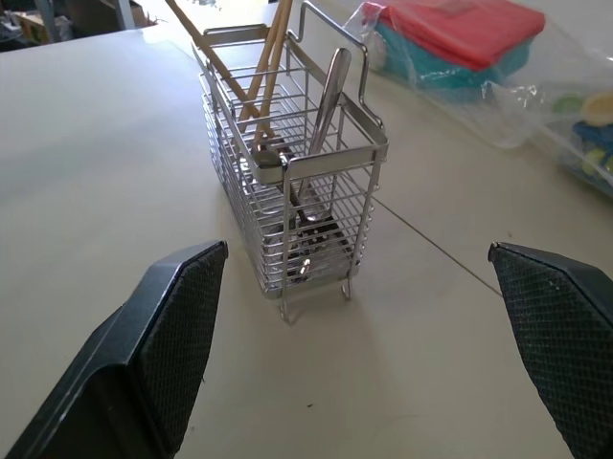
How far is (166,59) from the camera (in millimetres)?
601

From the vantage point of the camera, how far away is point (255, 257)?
0.31m

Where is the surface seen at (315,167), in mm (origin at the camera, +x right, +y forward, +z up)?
(7, 207, 34)

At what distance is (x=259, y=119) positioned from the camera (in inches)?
13.06

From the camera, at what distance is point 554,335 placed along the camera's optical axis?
0.242 ft

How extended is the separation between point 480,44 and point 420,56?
7.9cm

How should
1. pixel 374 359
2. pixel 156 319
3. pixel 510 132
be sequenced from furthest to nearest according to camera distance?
pixel 510 132
pixel 374 359
pixel 156 319

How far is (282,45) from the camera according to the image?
0.33 metres

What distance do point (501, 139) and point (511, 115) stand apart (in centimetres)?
3.1

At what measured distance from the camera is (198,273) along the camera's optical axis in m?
0.08

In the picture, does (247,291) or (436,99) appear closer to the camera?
(247,291)

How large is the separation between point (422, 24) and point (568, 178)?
0.30 meters

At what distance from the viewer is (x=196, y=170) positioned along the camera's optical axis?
41.4cm

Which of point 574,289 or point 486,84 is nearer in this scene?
point 574,289

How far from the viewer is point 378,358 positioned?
0.884ft

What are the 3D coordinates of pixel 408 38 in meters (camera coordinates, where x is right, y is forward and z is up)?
(0.154, 0.544, 0.277)

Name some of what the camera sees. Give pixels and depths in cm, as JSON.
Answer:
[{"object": "metal spoon", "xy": [326, 106], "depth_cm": 25.7}]

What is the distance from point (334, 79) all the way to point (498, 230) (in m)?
0.23
